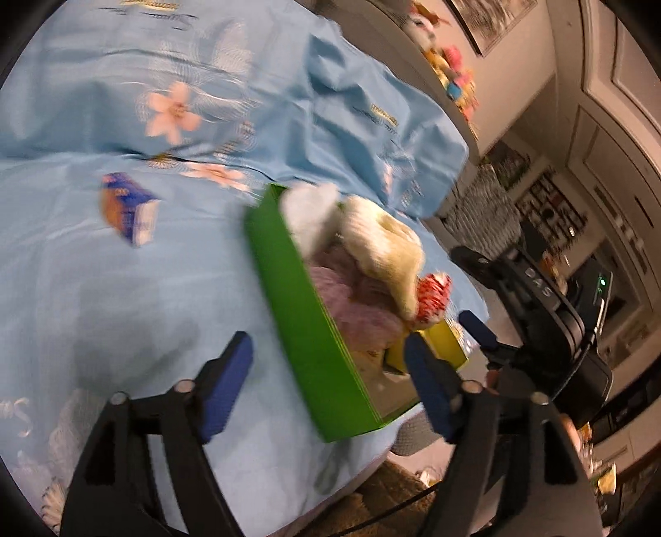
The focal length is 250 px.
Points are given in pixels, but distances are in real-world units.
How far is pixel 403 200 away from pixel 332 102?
1.296ft

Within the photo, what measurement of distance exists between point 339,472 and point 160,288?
0.233 m

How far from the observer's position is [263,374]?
20.2cm

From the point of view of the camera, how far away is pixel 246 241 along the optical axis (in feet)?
0.966

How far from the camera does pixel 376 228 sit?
225mm

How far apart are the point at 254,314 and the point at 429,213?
68.7cm

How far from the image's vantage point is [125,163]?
25.1 cm

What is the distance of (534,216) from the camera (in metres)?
3.194

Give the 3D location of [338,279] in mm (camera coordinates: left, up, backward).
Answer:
(-7, -8, -234)

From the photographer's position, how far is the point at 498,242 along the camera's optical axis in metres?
1.109

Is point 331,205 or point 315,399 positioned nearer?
point 315,399

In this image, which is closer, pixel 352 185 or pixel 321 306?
pixel 321 306

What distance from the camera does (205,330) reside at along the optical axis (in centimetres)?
19.7

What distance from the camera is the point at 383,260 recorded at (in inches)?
8.38

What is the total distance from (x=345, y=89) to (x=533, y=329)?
19.77 inches

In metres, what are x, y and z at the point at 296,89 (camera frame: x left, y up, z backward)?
(0.061, 0.316, -0.357)

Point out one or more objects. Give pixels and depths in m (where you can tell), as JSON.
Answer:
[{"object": "yellow sponge", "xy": [442, 347], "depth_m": 0.309}, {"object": "green box", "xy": [298, 298], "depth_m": 0.215}, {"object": "sheet", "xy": [103, 289]}]

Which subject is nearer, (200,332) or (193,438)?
(193,438)
